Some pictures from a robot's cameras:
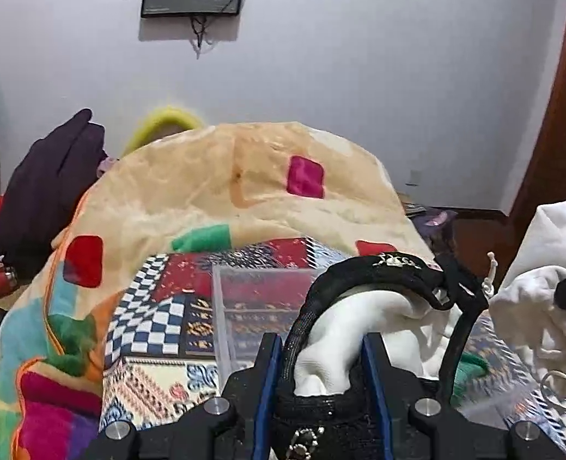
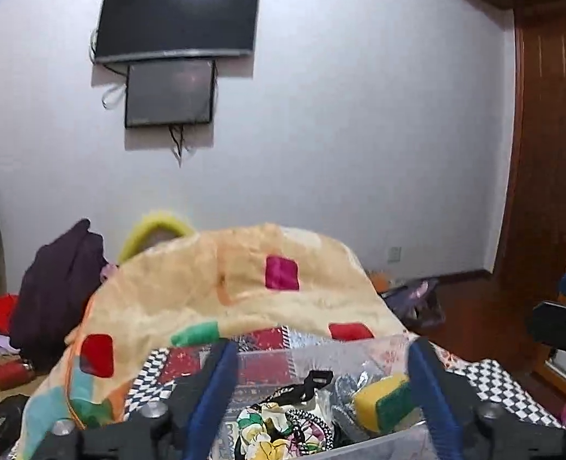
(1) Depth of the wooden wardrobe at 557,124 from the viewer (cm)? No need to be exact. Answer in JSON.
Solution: {"result_cm": 145}
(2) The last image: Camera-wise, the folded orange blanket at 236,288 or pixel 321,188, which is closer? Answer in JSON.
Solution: {"result": "folded orange blanket at 236,288"}
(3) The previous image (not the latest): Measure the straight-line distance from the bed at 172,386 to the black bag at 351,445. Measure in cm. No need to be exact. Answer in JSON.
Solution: {"result_cm": 20}
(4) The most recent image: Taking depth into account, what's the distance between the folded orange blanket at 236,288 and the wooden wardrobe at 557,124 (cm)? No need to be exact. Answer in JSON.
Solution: {"result_cm": 204}
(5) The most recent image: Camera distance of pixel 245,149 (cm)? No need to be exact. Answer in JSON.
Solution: {"result_cm": 155}
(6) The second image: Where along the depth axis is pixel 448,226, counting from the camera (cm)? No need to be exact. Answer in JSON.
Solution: {"result_cm": 198}
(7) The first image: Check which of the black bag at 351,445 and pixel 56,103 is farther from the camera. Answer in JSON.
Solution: {"result": "pixel 56,103"}
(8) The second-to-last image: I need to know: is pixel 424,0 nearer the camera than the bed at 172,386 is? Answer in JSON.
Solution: {"result": false}
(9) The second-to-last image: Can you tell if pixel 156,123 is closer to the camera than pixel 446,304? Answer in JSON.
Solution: {"result": false}
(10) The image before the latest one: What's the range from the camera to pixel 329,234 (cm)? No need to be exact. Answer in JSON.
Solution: {"result_cm": 59}
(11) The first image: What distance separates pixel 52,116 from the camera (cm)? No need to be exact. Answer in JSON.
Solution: {"result_cm": 120}
